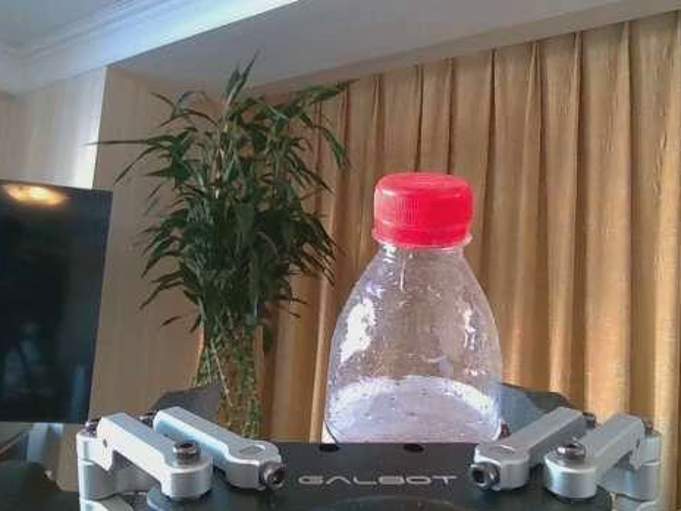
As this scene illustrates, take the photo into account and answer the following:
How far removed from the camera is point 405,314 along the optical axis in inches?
7.50

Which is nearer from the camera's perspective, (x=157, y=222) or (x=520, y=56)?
(x=520, y=56)

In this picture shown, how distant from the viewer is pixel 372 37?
2298 millimetres

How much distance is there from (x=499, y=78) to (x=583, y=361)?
1194 mm

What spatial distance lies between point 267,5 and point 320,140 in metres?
0.855

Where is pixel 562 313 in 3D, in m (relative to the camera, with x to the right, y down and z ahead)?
(0.824, 0.216, 2.141)

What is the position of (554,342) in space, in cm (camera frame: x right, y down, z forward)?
(79.6, 32.7, 215.1)

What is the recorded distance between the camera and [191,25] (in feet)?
7.637

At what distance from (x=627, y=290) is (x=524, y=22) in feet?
3.433

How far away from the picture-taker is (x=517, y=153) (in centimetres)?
233.4

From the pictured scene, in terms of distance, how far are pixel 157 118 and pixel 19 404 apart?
146.9 cm

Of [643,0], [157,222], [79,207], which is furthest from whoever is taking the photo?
[157,222]

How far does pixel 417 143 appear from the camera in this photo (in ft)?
8.508

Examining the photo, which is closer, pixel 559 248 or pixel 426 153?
pixel 559 248

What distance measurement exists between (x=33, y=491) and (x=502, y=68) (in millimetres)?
2499

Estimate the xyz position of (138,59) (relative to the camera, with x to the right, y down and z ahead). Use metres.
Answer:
(-0.905, -0.880, 2.559)

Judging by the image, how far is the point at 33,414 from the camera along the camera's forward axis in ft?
7.130

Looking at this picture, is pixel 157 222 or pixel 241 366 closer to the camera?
pixel 241 366

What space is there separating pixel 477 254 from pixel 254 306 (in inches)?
36.85

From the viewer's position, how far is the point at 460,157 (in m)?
2.473

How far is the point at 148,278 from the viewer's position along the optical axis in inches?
110.24

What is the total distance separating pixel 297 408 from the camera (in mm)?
2734

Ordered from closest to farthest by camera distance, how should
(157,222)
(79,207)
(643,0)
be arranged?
(643,0), (79,207), (157,222)
